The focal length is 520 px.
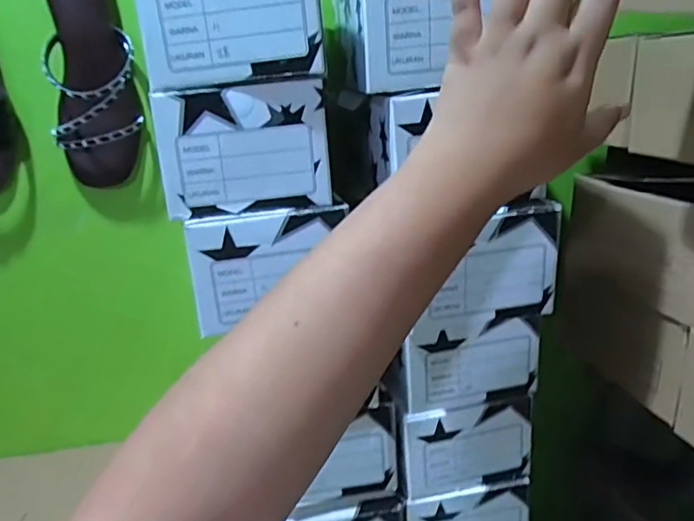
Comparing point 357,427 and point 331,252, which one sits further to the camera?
point 357,427

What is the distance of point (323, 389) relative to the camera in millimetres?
215

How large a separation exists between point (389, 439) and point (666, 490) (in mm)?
580

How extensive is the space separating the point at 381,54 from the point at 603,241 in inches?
14.00

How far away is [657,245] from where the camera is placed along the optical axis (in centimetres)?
51.3

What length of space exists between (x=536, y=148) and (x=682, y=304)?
0.343 meters

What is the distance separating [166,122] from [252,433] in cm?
23.1

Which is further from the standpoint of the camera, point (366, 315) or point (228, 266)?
point (228, 266)

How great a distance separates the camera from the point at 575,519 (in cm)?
97.3

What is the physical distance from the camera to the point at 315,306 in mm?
226

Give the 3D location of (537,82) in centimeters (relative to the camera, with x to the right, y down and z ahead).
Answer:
(8.7, -8.2, 24.8)

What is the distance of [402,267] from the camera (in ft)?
0.751

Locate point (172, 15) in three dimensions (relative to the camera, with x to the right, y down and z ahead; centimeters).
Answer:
(-11.4, -16.0, 33.3)

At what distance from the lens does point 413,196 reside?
0.241 meters

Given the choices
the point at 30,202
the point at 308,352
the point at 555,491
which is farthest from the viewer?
the point at 555,491

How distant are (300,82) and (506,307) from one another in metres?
0.237

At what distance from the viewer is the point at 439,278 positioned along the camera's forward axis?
9.82 inches

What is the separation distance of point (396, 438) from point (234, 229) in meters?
0.242

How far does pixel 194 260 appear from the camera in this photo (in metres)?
0.369

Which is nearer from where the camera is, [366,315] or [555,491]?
[366,315]

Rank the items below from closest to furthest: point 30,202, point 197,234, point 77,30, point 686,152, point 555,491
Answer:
point 197,234, point 686,152, point 77,30, point 30,202, point 555,491

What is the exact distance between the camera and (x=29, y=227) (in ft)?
1.986

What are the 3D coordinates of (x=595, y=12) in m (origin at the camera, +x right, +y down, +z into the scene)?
(0.113, -0.113, 0.247)
